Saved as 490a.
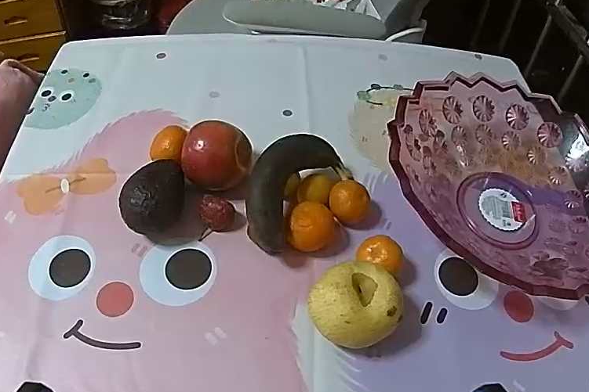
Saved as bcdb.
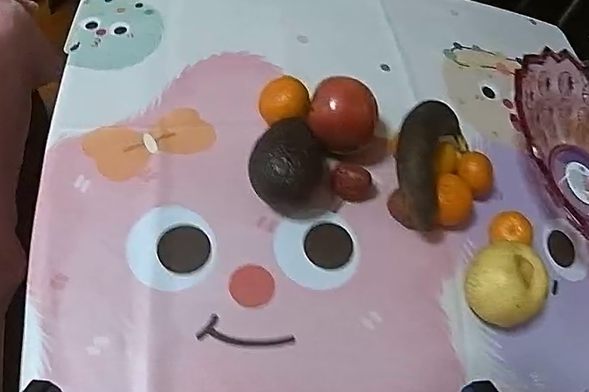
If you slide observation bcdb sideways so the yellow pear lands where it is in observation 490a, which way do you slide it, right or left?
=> left
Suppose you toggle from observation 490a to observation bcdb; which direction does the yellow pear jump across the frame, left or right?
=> right
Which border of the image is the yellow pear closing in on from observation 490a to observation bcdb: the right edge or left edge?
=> right edge
